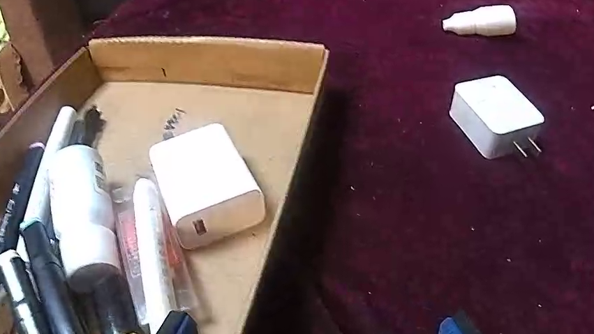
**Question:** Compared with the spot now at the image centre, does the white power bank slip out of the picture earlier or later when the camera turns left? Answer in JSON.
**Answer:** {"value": "later"}

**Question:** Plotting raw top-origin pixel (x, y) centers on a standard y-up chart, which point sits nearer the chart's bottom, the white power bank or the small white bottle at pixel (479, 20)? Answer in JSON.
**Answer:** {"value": "the small white bottle"}

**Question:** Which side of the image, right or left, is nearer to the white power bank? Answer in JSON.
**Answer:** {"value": "left"}

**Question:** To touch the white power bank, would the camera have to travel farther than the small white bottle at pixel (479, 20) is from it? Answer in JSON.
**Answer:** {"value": "no"}

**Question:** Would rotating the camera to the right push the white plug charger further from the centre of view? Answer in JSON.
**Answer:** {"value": "no"}

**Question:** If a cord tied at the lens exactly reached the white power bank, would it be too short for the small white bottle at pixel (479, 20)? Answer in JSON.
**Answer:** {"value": "yes"}

